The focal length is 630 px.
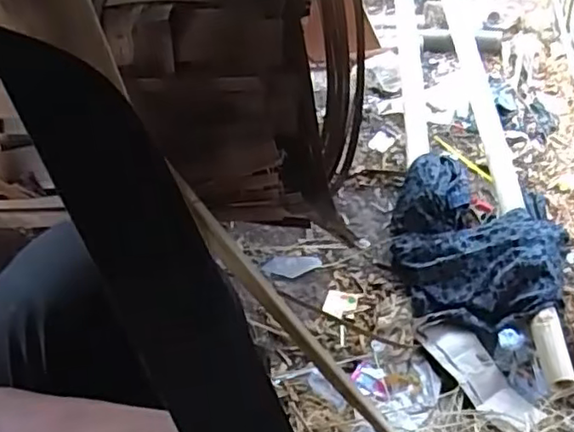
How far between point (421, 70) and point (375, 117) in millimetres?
260

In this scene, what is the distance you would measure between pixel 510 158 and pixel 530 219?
0.42m

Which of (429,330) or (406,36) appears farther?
(406,36)

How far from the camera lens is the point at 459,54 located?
79.41 inches

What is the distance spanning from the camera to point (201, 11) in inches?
25.13

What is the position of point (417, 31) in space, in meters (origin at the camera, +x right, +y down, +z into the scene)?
(0.436, -0.611, 2.091)

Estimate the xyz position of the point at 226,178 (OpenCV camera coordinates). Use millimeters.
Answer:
(-63, -39, 680)

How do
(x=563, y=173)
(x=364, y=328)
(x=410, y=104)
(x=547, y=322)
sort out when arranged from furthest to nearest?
1. (x=410, y=104)
2. (x=563, y=173)
3. (x=364, y=328)
4. (x=547, y=322)

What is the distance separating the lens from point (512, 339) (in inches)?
48.81

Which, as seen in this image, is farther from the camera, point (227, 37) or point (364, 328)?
point (364, 328)

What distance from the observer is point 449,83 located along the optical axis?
195.8 centimetres

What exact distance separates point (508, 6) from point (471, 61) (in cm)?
46.5

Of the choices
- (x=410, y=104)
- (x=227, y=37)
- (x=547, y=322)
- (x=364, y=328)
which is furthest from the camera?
(x=410, y=104)

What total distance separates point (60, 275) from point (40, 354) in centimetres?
3.5

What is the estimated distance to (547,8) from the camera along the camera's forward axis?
223.5 cm

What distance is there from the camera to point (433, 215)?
1.42m

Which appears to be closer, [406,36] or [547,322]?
[547,322]

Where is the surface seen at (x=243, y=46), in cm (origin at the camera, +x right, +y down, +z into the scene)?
(-4.0, -16.3, 62.4)

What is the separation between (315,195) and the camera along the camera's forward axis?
35.94 inches

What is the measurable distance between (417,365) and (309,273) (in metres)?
0.34

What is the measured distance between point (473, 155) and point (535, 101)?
12.49 inches

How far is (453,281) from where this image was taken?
1.35 meters

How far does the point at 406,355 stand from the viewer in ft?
4.27
